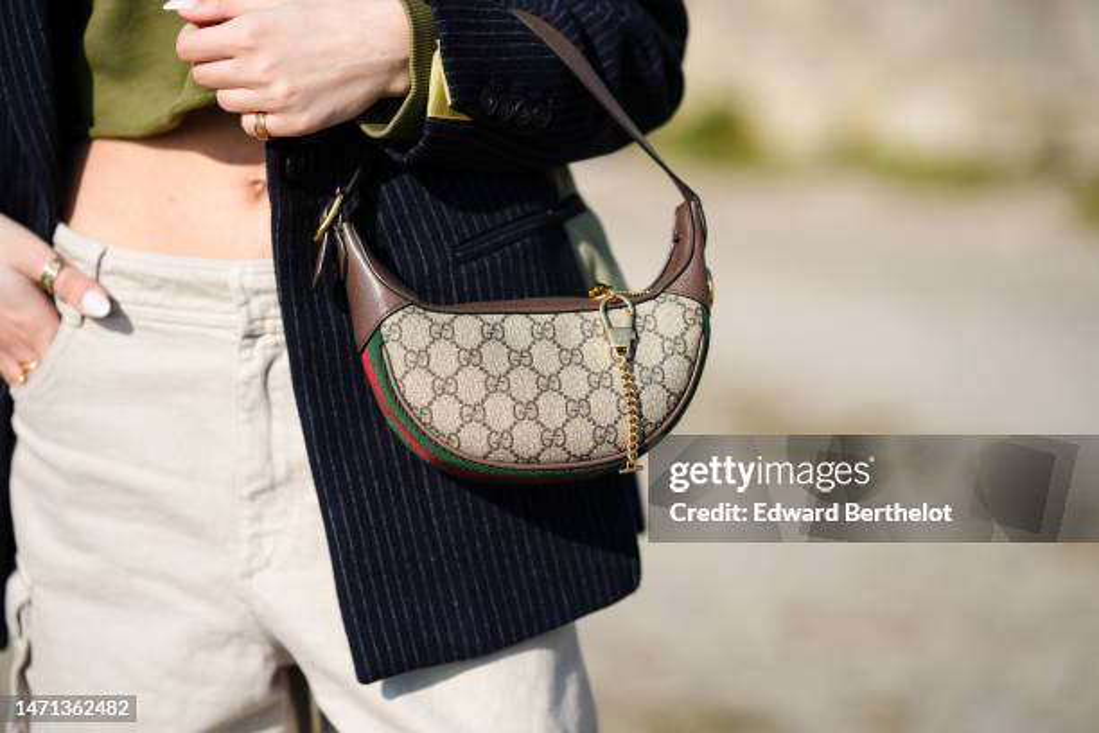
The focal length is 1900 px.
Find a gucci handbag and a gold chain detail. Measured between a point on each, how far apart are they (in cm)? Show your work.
Gucci handbag: pixel (536, 349), depth ≈ 108.4 cm
Gold chain detail: pixel (624, 363), depth ≈ 108.6 cm
Offset in the image plane ≈ 5.1 cm
Depth offset = 108.6 - 108.4 = 0.2 cm
Straight-line distance = sqrt(offset in the image plane^2 + depth offset^2) = sqrt(5.1^2 + 0.2^2) = 5.1 cm
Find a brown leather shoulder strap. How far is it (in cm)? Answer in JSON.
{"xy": [598, 90], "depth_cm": 111.9}
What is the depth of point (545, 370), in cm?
108.3
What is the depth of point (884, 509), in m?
1.320
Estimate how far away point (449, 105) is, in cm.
109.5
